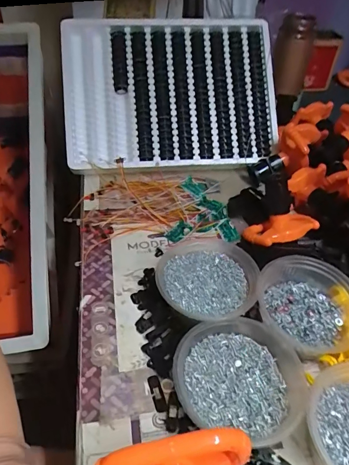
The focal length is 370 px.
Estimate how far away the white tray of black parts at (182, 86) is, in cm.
60.8
